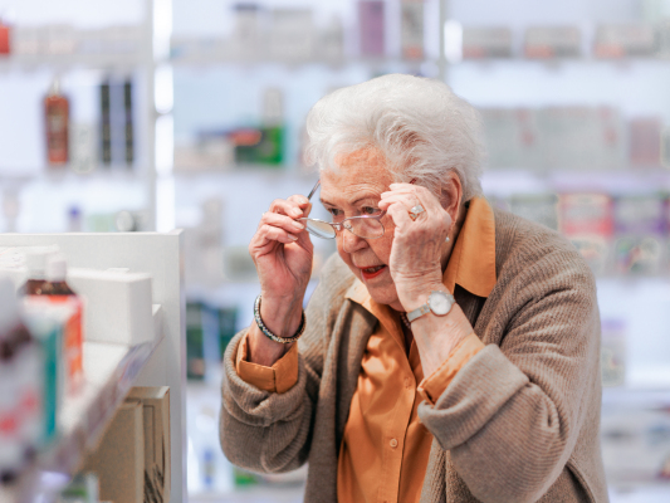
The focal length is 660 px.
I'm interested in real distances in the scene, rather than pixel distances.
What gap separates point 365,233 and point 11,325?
31.6 inches

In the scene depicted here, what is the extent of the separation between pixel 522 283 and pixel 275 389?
0.52 m

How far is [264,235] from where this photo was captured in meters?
1.32

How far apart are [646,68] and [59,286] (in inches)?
109

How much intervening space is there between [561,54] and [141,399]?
226 centimetres

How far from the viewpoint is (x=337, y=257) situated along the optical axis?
1.57 metres

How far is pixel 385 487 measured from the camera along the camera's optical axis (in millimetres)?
1299

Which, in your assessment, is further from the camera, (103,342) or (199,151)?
(199,151)

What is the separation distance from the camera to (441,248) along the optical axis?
1.23 m

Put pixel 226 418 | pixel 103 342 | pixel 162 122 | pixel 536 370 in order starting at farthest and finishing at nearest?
pixel 162 122 > pixel 226 418 > pixel 536 370 > pixel 103 342

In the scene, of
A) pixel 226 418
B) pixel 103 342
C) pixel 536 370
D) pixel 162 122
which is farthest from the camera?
pixel 162 122

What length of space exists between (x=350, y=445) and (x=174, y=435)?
377 millimetres

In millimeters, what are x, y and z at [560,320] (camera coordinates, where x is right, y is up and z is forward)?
(381, -116, 1127)

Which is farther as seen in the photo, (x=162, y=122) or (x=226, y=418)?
(x=162, y=122)

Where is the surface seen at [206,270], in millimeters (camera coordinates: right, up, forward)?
(-520, -79, 2683)

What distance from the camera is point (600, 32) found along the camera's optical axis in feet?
8.75

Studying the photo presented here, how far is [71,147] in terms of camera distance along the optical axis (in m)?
2.64

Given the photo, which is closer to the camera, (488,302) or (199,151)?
(488,302)

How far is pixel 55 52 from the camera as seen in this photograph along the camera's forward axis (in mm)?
2596

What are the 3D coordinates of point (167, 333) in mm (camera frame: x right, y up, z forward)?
(-295, -145, 1167)

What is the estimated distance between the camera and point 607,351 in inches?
107

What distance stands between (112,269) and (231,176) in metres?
1.67

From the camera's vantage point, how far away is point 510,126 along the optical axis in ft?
8.83
